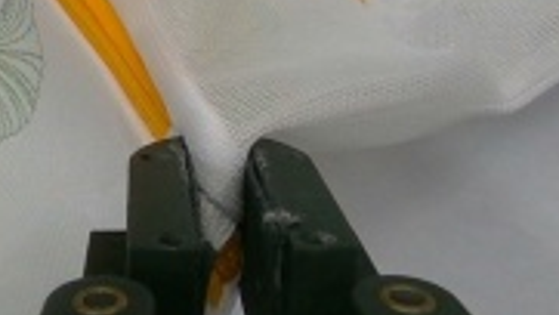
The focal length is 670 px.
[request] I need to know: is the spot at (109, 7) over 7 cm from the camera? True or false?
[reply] True.
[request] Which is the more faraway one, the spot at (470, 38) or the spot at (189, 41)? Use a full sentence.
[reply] Between the spot at (470, 38) and the spot at (189, 41), the more distant from the lens is the spot at (470, 38).
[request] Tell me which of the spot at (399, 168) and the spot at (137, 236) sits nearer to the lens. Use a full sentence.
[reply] From the camera's viewpoint, the closer of the spot at (399, 168) and the spot at (137, 236) is the spot at (137, 236).
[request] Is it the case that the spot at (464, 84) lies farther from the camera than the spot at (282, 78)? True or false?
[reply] True.
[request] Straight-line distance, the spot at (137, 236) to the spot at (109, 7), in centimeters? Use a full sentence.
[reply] Between the spot at (137, 236) and the spot at (109, 7), the distance is 6.6 cm.
